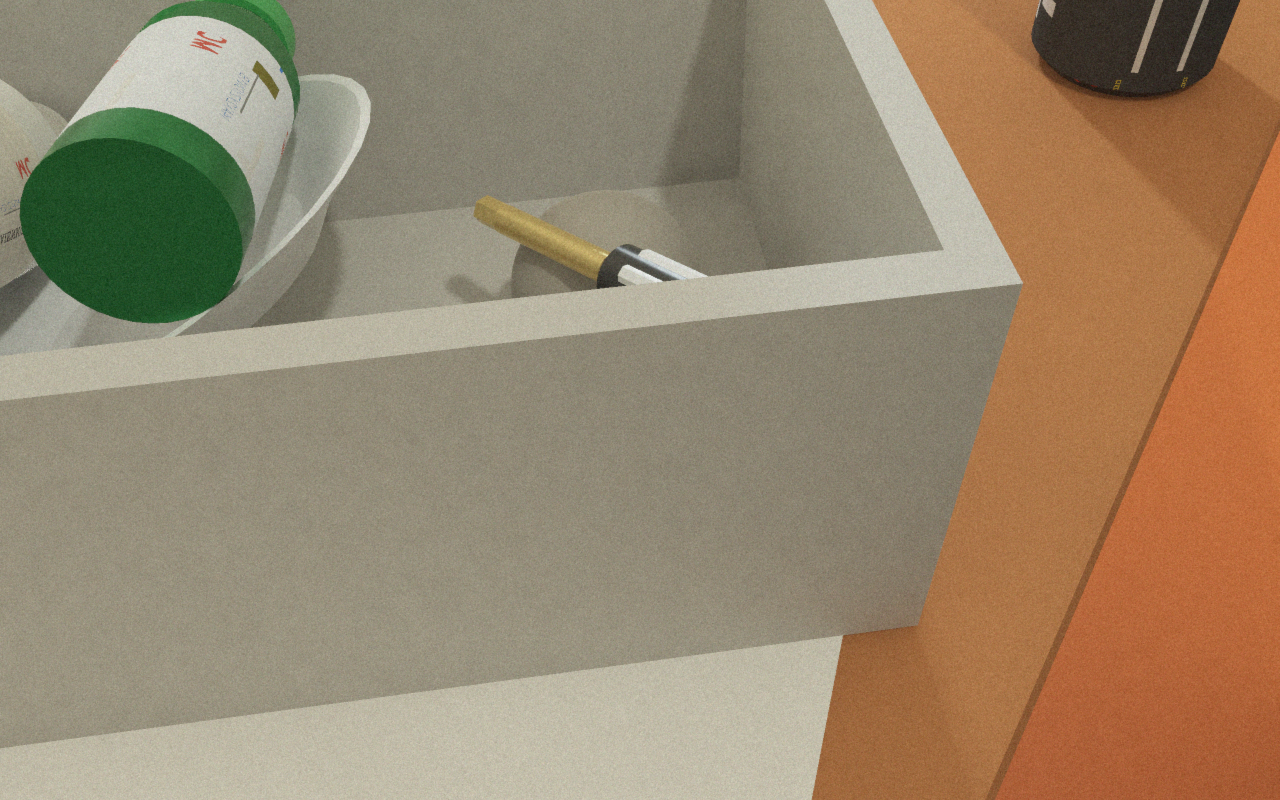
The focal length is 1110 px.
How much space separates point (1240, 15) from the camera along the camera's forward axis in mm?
481

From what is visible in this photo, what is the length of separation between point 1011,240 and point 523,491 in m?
0.237

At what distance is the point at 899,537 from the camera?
255mm

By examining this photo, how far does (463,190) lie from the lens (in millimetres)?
397

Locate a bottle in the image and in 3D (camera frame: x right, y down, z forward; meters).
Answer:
(168, 163), at (-0.093, -0.047, 0.218)

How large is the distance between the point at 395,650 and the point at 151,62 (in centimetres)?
14.5

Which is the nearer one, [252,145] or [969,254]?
[969,254]

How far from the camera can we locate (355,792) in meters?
0.263

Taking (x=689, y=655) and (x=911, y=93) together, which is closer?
(x=911, y=93)

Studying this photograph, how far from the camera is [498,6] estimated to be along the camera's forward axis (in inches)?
13.67

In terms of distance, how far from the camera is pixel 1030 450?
0.327 m

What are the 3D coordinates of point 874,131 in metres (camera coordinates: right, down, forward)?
(0.050, -0.058, 0.238)

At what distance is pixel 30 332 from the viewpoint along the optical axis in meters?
0.312

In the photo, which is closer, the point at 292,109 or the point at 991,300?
the point at 991,300

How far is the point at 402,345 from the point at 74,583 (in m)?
0.095

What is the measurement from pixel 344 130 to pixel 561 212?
6.3cm

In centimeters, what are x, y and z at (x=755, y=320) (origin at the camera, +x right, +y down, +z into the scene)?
(2.0, -1.4, 19.6)

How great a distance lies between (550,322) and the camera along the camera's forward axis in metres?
0.195
